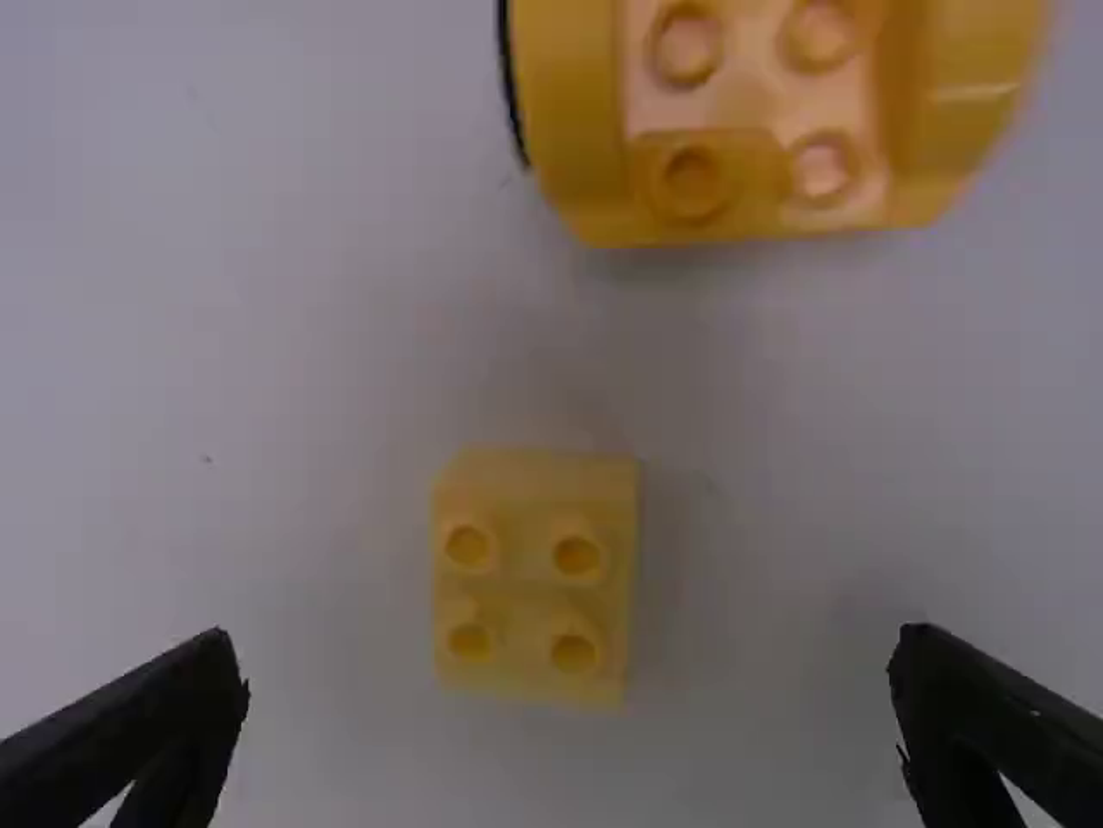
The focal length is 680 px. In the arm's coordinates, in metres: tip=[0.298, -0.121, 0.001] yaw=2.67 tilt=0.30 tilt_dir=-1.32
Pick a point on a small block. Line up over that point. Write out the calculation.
Small block: at (521, 595)
Where the gripper would land: (580, 632)
Offset right in the image ≈ -0.010 m
Offset up in the image ≈ 0.005 m
Image right, in the arm's axes = (cos(yaw), sin(yaw)) = (cos(2.67), sin(2.67)) = (-0.891, 0.454)
Image up, in the arm's axes = (-sin(yaw), cos(yaw)) = (-0.454, -0.891)
Move = offset right · image right + offset up · image up = -0.010 · (-0.891, 0.454) + 0.005 · (-0.454, -0.891) = (0.007, -0.009) m
New position = tip + move = (0.298, -0.121) + (0.007, -0.009) = (0.305, -0.130) m
Length of the move = √(0.007² + (-0.009)²) = 0.011 m
Already lined up (within 0.02 m)? 0.011 < 0.02, so yes
